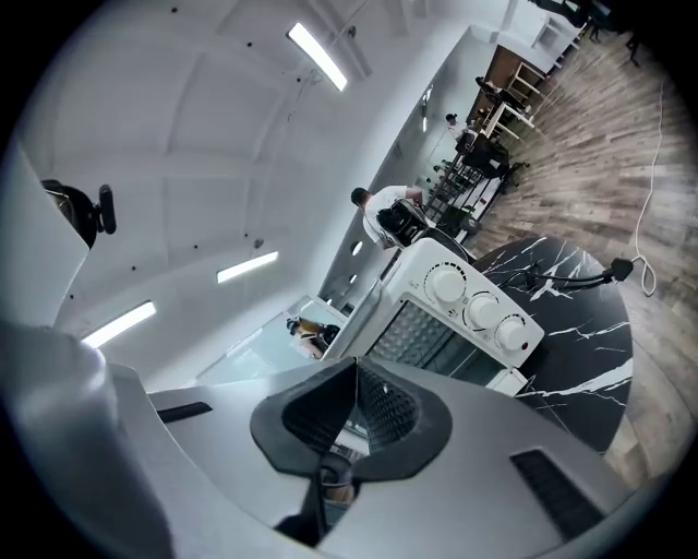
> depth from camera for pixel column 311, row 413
About 0.07 m.
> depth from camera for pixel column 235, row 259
About 2.94 m.
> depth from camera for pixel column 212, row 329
About 2.44 m.
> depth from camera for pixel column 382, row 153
About 2.70 m.
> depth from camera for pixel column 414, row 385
About 0.07 m.
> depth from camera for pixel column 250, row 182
About 2.38 m.
